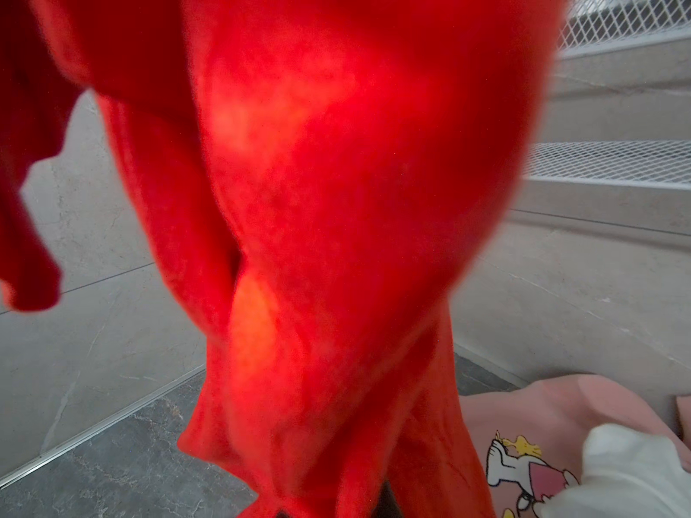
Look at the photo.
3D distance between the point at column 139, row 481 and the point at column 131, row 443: 6.6 cm
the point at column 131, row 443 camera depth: 39.4 cm
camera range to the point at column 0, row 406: 39.9 cm
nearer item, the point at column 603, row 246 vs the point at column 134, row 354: the point at column 603, row 246
